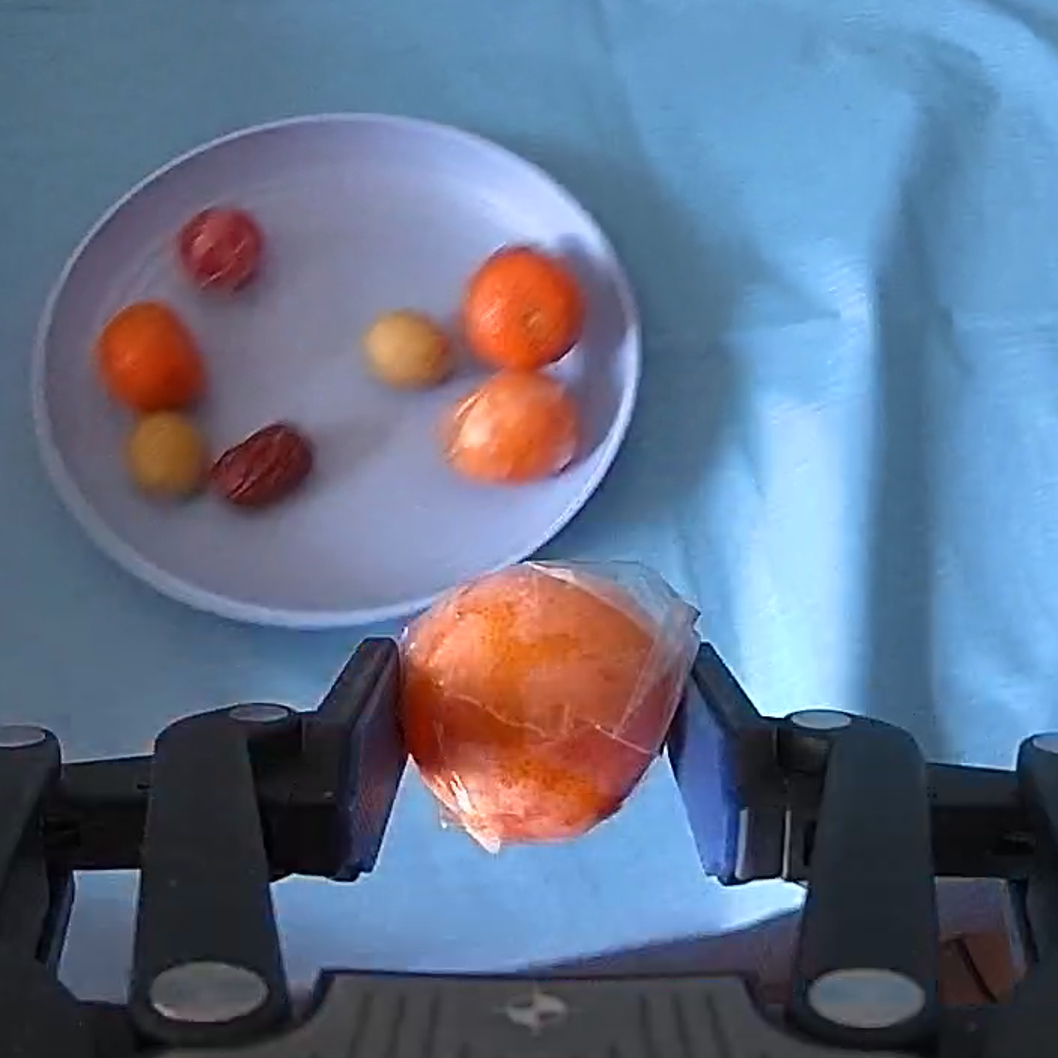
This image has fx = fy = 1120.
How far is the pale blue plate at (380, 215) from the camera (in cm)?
36.0
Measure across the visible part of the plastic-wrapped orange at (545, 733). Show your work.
Actual span ≈ 3.4 cm
Edge pixels: (542, 842), (550, 565)
Span in the image = √((550 − 542)² + (842 − 565)²) = 277 px
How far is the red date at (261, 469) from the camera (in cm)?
33.7
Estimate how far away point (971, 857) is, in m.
0.089
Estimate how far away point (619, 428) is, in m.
0.336
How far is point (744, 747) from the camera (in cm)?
10.6
